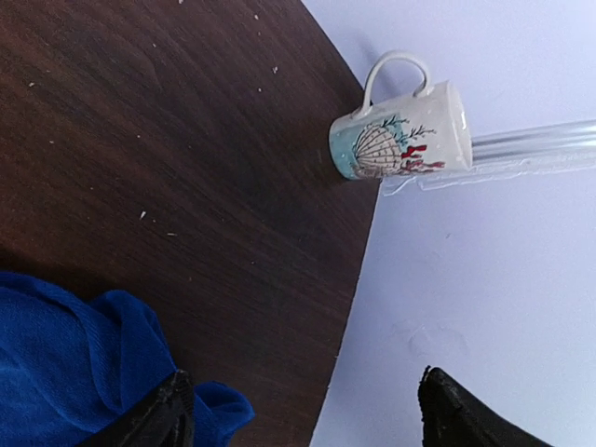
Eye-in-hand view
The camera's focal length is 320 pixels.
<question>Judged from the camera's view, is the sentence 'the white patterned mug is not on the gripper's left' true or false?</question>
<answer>true</answer>
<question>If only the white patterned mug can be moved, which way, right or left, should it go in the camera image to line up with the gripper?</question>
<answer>left</answer>
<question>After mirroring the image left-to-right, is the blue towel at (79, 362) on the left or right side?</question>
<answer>right</answer>
